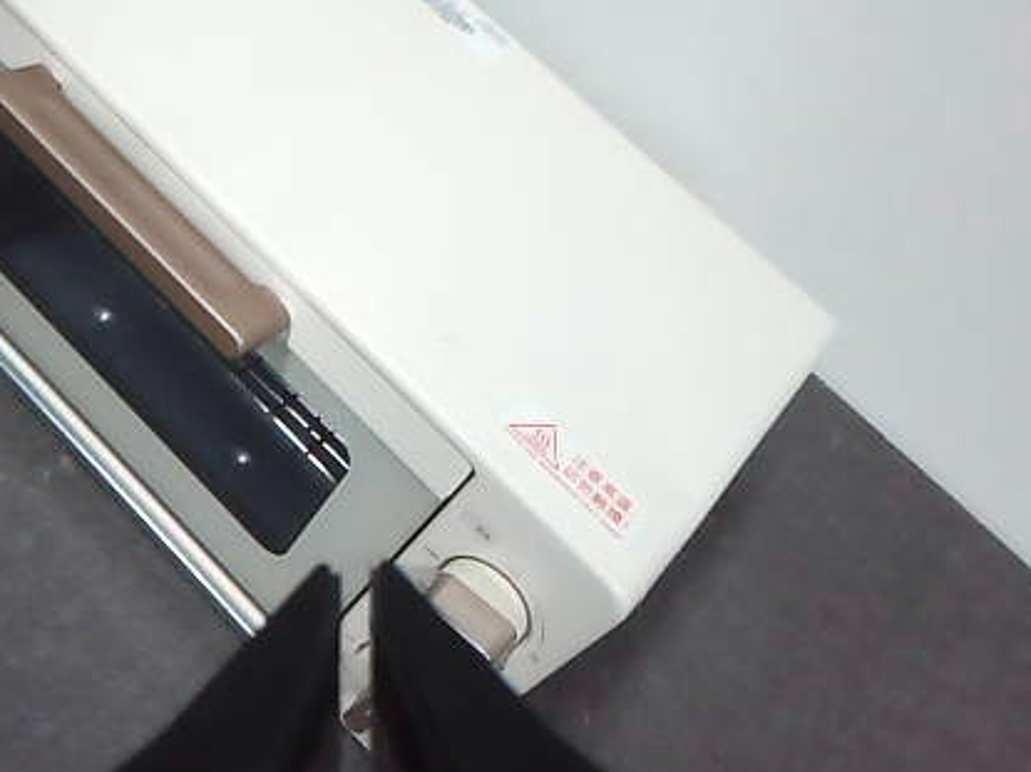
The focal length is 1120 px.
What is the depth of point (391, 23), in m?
0.489
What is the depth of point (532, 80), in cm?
50.4
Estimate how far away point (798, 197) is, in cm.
74.0
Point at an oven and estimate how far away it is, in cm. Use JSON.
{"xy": [358, 182], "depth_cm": 41.5}
